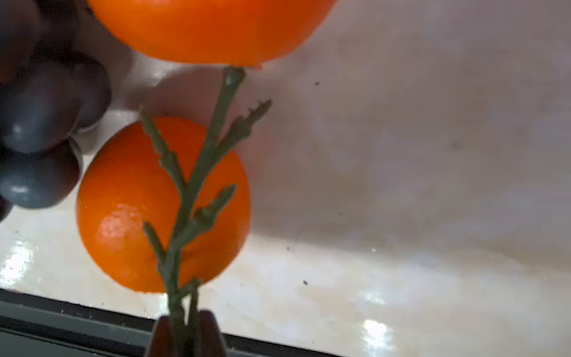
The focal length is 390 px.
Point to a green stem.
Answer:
[191,193]

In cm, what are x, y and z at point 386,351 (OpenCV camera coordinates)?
(2.8, 4.8, 14.1)

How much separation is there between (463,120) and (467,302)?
52mm

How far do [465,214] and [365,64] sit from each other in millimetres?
45

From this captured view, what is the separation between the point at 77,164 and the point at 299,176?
0.188ft

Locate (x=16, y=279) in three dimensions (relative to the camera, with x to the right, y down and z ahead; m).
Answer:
(-0.108, 0.039, 0.143)

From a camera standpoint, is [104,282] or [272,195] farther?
[104,282]

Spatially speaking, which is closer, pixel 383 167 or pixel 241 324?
pixel 383 167

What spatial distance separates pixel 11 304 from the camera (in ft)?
0.487

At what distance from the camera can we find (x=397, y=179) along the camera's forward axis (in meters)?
0.108

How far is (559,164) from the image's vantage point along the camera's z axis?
104mm

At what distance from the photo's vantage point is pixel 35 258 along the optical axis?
136mm

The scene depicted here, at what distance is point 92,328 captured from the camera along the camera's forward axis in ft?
0.489

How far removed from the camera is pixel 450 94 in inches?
3.80

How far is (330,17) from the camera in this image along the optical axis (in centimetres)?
8.8

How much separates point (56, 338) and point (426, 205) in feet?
0.494

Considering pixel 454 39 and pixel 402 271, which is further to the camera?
pixel 402 271

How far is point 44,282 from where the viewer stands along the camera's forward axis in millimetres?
142
